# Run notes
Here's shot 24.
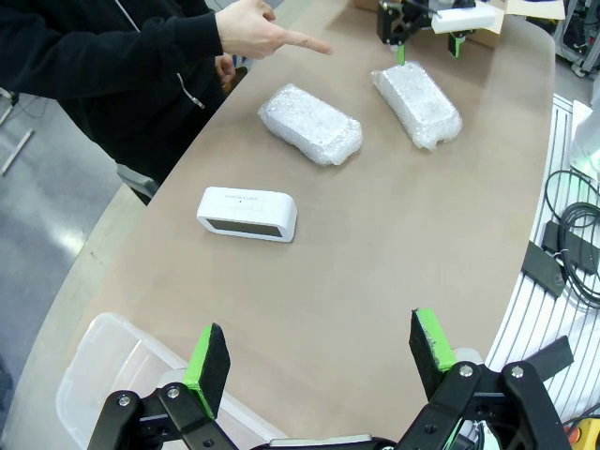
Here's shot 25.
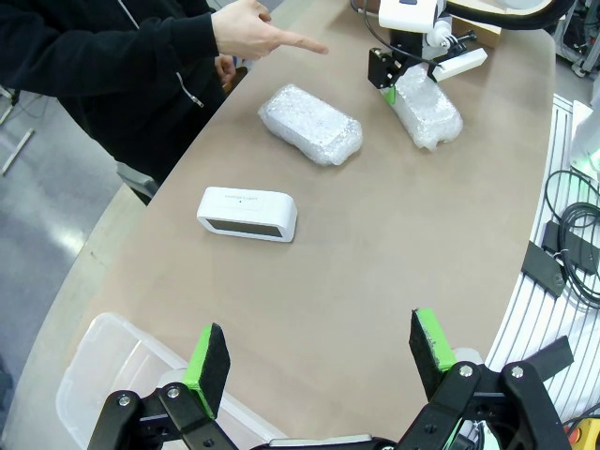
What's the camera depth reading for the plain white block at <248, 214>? ~44.9 cm.
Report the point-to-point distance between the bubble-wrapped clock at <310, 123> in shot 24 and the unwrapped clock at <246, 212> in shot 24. ~17.6 cm.
